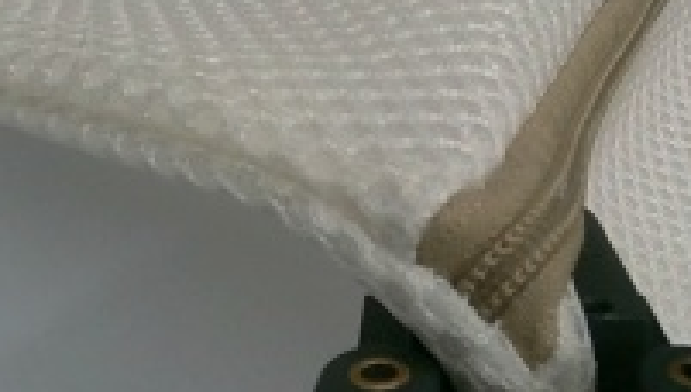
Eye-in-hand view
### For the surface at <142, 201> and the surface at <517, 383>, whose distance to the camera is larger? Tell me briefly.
I'd go with the surface at <142, 201>.

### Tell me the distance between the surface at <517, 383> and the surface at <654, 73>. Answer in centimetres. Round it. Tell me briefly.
10 centimeters

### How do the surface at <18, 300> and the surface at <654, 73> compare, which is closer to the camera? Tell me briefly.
The surface at <18, 300> is nearer.

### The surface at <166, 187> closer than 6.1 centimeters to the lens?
no

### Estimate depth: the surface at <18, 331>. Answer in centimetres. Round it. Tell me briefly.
About 12 centimeters from the camera.

